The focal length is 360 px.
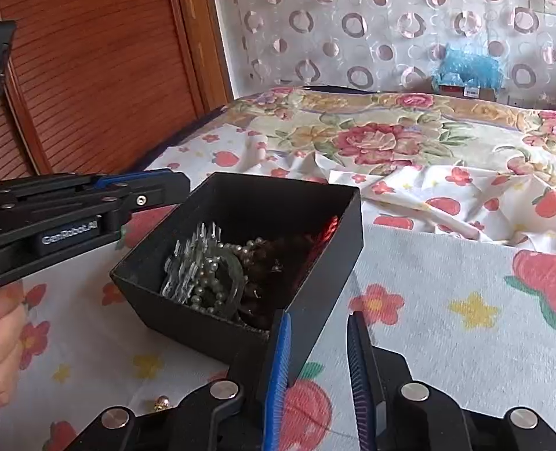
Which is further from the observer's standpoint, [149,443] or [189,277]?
[189,277]

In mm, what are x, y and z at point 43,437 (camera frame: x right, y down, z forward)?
(-174, 147, 180)

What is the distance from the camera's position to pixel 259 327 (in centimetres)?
22.6

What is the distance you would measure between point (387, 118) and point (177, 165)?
27.49 inches

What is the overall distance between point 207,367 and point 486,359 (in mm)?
172

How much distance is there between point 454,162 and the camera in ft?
2.810

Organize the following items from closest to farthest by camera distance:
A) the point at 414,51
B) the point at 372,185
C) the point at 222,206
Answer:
the point at 222,206
the point at 372,185
the point at 414,51

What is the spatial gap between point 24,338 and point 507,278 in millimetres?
412

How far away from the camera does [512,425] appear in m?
0.055

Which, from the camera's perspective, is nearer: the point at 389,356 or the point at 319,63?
the point at 389,356

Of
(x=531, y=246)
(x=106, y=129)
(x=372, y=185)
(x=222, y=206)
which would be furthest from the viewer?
(x=106, y=129)

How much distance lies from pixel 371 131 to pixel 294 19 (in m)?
1.223

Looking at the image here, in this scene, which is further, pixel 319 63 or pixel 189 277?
pixel 319 63

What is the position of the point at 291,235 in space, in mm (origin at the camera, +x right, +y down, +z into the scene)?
(11, 8, 277)

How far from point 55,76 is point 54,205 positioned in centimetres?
95.1

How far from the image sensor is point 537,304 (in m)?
0.189

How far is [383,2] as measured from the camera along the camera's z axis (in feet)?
5.206

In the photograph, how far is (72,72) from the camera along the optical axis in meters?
0.840

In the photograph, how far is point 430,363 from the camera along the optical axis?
0.597 feet

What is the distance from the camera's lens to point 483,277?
221mm

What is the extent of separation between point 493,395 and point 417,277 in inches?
4.04

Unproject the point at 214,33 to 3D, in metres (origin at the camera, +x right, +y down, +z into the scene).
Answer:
(-0.441, -1.237, 2.059)

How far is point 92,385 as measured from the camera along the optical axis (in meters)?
0.214
